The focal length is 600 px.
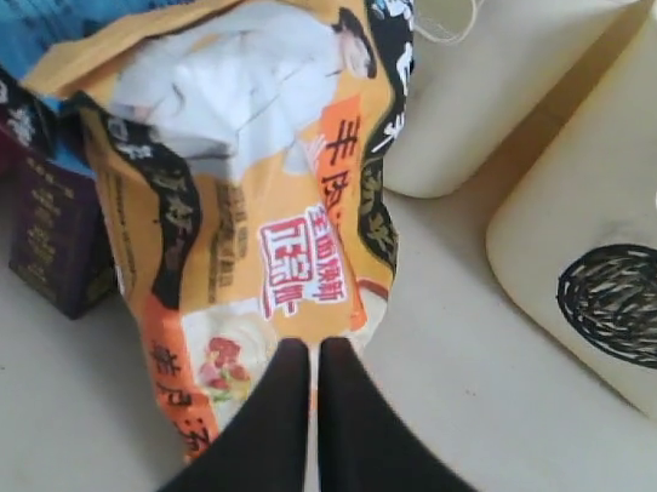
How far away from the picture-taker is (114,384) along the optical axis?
212 mm

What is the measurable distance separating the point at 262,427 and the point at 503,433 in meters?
0.21

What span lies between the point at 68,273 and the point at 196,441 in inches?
2.81

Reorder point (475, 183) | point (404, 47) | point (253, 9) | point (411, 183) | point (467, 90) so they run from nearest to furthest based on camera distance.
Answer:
point (253, 9), point (404, 47), point (467, 90), point (411, 183), point (475, 183)

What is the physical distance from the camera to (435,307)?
0.30 metres

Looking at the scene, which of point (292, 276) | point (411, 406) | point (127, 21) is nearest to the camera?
point (127, 21)

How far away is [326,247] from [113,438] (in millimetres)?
100

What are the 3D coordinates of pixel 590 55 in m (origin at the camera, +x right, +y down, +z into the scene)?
(0.131, -0.095, 0.298)

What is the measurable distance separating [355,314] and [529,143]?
27.7 centimetres

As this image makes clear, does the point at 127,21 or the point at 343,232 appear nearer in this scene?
the point at 127,21

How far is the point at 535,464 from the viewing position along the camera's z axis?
10.41 inches

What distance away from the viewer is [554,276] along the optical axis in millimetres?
294

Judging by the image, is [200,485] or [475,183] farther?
[475,183]

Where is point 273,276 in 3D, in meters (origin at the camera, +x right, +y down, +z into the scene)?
(-0.015, 0.008, 0.163)

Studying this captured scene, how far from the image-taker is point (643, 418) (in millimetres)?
310

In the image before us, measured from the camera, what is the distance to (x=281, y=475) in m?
0.07

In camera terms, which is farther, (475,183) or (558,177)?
(475,183)

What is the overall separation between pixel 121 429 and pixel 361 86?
0.449ft

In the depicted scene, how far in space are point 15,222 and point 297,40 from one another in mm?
119

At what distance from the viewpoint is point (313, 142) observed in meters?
0.16

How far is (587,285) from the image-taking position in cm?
28.4

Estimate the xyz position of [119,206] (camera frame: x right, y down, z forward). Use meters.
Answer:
(-0.055, -0.010, 0.156)

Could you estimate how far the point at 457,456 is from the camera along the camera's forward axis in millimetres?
251
